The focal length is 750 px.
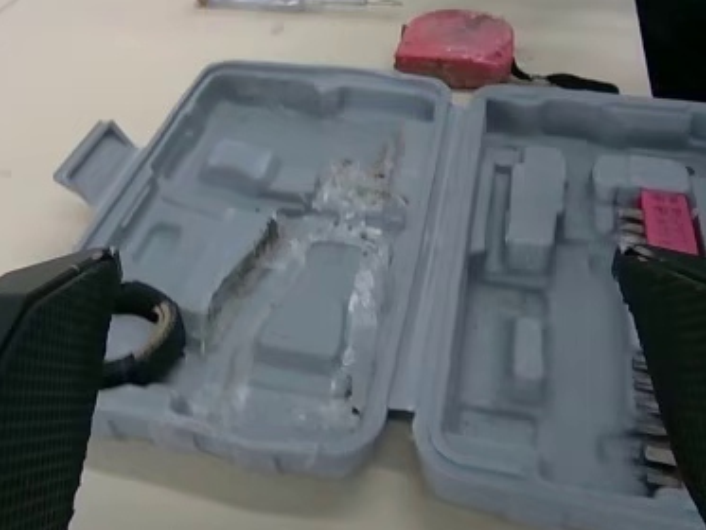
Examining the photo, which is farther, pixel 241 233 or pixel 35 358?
pixel 241 233

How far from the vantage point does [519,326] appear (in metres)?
0.24

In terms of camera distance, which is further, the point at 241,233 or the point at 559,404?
the point at 241,233

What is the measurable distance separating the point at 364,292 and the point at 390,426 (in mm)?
52

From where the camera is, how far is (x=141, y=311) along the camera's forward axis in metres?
0.25

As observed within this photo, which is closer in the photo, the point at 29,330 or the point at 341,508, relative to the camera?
the point at 29,330

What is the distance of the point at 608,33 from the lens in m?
0.42

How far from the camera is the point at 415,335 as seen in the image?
0.775ft

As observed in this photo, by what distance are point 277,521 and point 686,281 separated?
15.1 cm

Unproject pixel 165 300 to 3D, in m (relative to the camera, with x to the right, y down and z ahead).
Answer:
(-0.062, 0.012, 0.244)

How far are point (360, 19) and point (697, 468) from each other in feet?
1.28

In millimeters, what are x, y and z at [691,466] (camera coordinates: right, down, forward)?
(39, 23, 89)

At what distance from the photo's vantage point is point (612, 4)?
0.44 meters

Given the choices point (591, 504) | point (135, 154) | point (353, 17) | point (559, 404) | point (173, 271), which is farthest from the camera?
point (353, 17)

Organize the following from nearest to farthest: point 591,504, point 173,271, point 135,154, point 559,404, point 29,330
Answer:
point 29,330 → point 591,504 → point 559,404 → point 173,271 → point 135,154

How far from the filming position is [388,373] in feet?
0.74

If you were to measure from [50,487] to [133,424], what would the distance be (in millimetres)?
141

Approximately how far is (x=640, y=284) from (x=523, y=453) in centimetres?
11.3

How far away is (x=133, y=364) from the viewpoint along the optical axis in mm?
224

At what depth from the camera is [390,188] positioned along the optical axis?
29.7 centimetres

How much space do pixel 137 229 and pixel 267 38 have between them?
0.19 meters

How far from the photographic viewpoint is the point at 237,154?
301mm

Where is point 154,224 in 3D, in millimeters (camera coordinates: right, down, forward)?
(-77, -16, 283)
